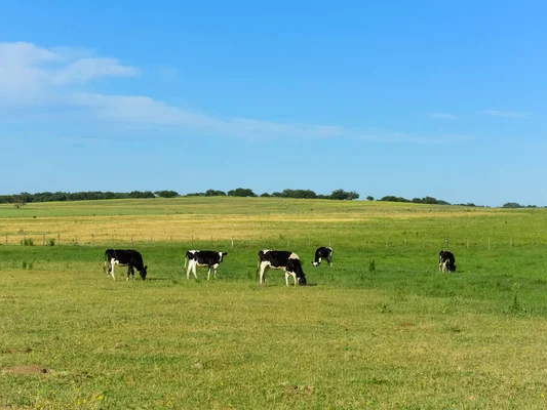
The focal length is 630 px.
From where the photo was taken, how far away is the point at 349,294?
912 inches

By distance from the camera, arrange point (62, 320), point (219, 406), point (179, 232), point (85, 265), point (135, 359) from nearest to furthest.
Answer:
point (219, 406) → point (135, 359) → point (62, 320) → point (85, 265) → point (179, 232)

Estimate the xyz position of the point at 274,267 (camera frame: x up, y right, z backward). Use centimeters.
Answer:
(-272, 5, -2752)

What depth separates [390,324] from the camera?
656 inches

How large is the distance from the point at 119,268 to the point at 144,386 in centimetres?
2675

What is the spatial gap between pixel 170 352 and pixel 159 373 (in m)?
1.82

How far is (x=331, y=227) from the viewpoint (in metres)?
77.6

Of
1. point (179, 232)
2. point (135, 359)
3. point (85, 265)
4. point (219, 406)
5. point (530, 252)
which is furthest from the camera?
point (179, 232)

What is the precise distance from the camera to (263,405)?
30.0 feet

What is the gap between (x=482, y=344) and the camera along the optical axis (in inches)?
554

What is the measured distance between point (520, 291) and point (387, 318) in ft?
30.5

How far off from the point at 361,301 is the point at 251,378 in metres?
10.9

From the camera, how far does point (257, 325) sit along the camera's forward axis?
1603cm

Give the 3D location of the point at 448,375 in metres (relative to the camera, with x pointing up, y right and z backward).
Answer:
(-3.02, 3.10, -11.08)

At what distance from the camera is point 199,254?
30.2 metres

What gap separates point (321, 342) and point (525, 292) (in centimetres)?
1336

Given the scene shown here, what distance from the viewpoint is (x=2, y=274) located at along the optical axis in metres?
29.3

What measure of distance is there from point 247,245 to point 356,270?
20.9 meters

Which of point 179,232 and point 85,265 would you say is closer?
point 85,265

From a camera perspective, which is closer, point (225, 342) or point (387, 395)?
point (387, 395)

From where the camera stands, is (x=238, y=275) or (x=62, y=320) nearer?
(x=62, y=320)

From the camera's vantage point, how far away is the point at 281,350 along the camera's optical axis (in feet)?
42.8

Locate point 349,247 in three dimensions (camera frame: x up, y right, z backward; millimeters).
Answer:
(-3533, 6294, -52057)
